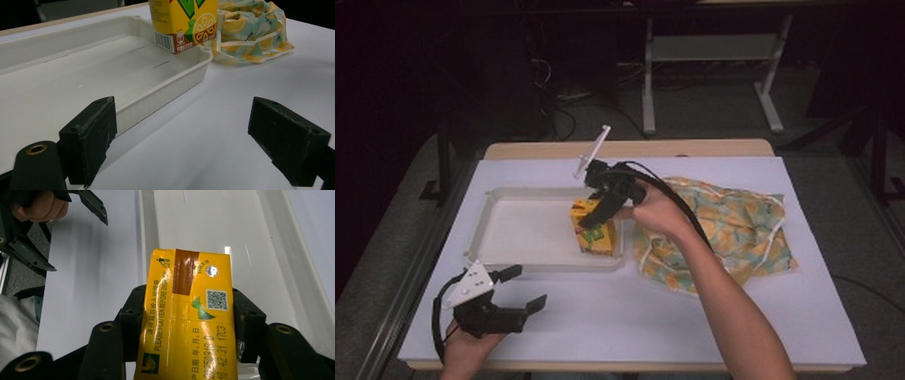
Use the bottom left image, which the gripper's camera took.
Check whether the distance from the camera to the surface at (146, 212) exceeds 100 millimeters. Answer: Yes
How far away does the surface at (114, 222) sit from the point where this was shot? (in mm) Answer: 298
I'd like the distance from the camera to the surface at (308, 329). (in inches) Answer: 8.3
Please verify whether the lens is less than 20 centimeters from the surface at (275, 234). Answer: No
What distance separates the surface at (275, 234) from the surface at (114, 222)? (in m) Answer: 0.259
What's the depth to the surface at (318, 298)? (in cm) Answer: 19.5
